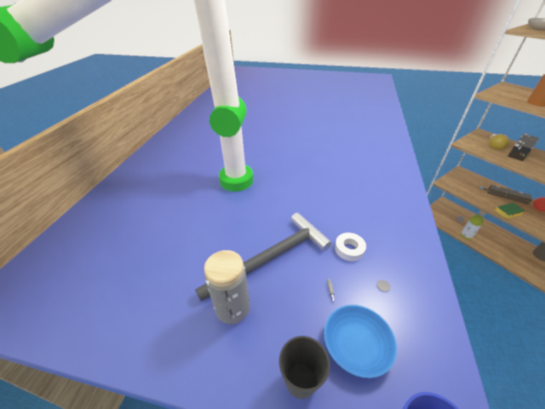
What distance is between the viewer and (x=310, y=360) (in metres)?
0.409

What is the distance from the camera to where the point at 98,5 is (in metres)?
0.454

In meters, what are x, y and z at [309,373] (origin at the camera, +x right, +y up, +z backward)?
(0.056, -0.258, -0.416)

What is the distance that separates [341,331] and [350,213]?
0.303 meters

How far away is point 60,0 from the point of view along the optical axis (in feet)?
1.402

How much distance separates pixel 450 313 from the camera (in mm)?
487

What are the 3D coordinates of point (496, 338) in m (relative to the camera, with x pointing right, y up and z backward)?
(0.979, -0.585, -1.192)

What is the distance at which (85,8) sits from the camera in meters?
0.447

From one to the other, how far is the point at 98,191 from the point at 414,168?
91.8 cm

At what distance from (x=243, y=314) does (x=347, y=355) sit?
180mm

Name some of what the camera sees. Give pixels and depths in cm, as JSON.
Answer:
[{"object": "hammer", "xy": [280, 249], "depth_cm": 57.2}, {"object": "cup", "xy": [304, 365], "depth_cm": 42.4}, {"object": "jar", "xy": [227, 286], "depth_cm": 40.1}]

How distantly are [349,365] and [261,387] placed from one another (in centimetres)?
13.8

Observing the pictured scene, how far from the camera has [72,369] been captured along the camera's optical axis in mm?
428

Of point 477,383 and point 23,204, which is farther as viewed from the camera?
point 23,204

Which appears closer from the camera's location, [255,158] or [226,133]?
[226,133]

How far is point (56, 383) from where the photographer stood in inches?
29.32

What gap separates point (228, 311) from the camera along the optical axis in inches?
17.40
